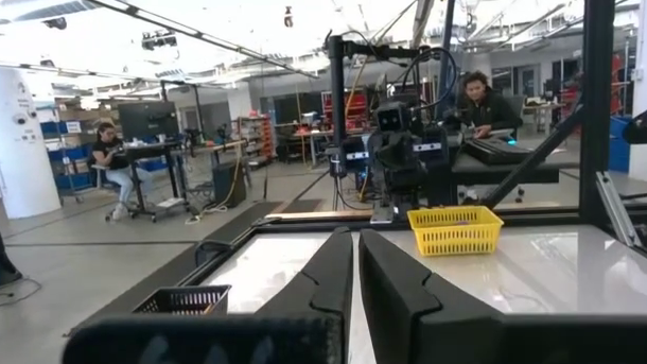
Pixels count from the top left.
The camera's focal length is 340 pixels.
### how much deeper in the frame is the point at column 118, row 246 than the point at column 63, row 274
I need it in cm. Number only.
56

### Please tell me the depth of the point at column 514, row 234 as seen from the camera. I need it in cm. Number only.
66

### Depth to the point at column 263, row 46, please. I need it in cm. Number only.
499

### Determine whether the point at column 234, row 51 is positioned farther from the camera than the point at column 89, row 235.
yes

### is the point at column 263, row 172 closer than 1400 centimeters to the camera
yes

